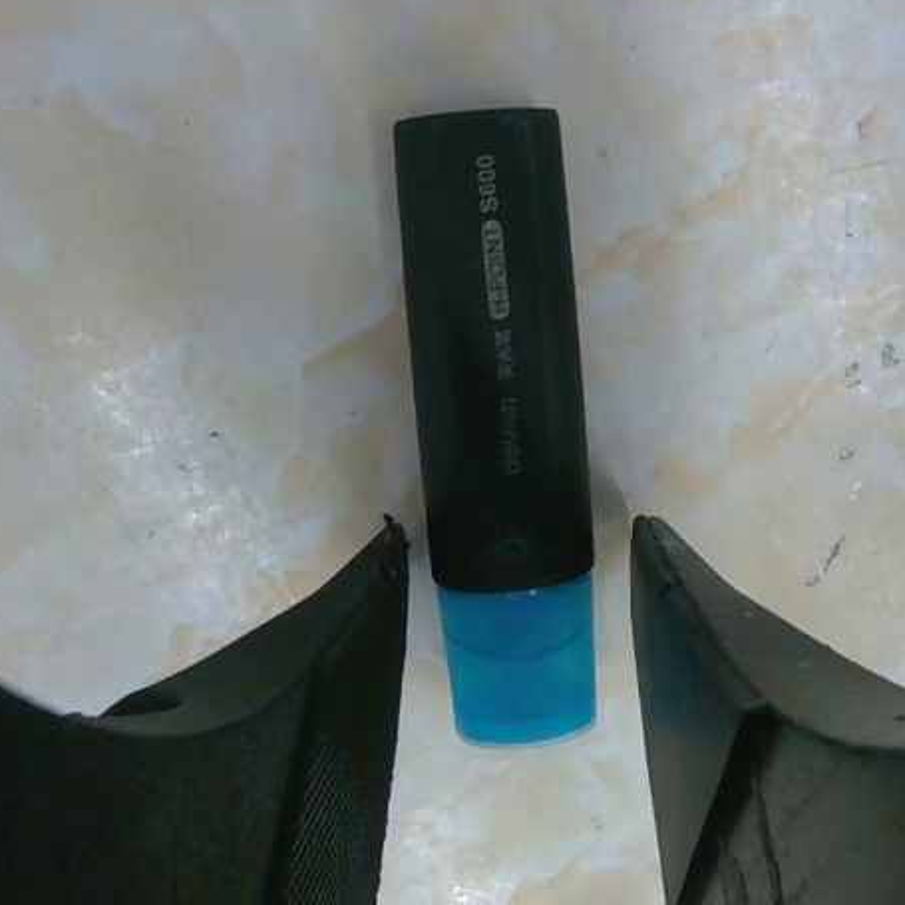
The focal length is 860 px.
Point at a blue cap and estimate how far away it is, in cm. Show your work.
Position in the image: (520, 635)
Opposite edges: (451, 669), (594, 657)
Size in the image = sqrt((594 - 451)^2 + (669 - 657)^2) = 144 px
Real size ≈ 2.5 cm
Depth = focal length * real size / size in the image = 860 * 2.5 / 144 = 14.9 cm
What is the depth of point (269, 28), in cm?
12.2
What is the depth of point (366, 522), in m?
0.151
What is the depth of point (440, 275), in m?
0.124
